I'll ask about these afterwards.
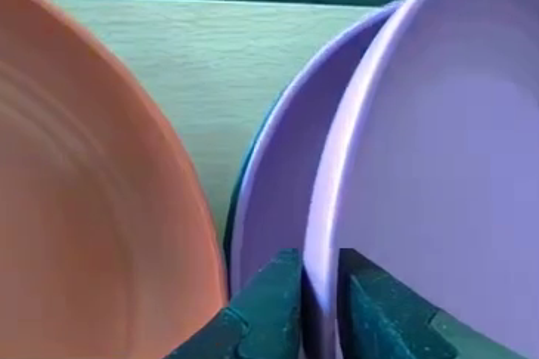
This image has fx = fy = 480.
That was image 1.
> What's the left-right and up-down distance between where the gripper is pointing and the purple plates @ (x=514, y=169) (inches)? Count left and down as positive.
[-3, 0]
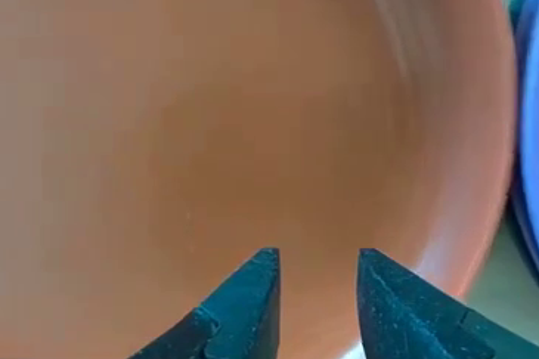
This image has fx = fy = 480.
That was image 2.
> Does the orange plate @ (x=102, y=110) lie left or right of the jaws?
left
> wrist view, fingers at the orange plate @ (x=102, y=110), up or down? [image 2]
up
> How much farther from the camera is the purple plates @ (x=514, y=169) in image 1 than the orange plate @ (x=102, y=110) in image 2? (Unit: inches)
1
